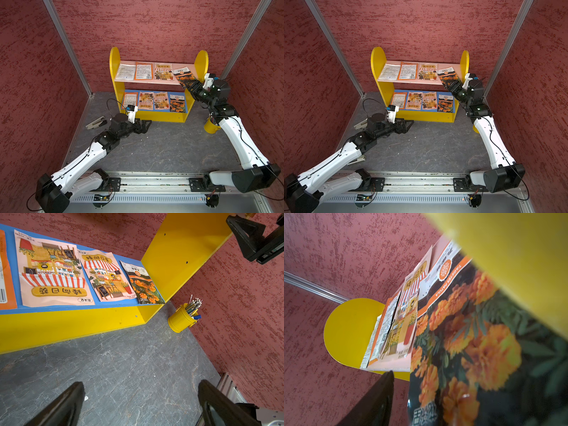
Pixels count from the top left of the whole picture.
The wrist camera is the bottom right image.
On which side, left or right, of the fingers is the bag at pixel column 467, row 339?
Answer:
For the bag at pixel column 467, row 339, it's right.
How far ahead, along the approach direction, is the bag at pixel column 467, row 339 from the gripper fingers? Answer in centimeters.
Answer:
0.7 centimeters or so.
